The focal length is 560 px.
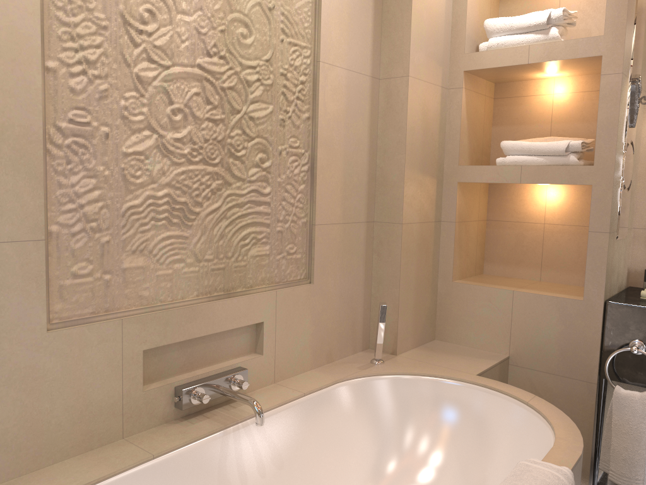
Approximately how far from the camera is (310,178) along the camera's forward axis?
2.23 meters

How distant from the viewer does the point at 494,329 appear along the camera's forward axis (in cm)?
263

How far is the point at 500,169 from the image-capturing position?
2.57 metres

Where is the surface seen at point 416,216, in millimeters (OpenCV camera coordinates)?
(431, -121, 2576)

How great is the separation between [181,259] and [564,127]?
1987mm

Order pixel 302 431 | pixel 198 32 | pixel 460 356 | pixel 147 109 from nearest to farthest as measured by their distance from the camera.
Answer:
pixel 147 109 → pixel 198 32 → pixel 302 431 → pixel 460 356

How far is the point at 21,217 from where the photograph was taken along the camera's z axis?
1371mm

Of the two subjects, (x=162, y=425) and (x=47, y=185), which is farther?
(x=162, y=425)

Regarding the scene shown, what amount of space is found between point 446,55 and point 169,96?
150cm

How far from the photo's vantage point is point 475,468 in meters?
2.11

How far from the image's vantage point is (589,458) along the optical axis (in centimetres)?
240

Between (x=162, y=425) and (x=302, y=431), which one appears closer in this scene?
(x=162, y=425)

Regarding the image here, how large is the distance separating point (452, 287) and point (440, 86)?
970 millimetres

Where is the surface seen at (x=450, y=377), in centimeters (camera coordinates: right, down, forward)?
(52, 55, 228)

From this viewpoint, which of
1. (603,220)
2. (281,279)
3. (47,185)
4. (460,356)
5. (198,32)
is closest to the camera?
(47,185)

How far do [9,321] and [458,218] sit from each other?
6.61 feet

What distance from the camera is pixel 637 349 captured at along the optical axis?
220cm

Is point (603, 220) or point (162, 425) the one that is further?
point (603, 220)

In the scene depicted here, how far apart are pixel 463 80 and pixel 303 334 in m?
1.42

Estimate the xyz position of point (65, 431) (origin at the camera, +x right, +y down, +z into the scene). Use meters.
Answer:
(-0.69, 0.51, 1.51)

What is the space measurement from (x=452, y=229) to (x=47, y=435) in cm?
194

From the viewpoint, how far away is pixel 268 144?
2.05m

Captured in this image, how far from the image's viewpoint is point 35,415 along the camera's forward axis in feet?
4.73
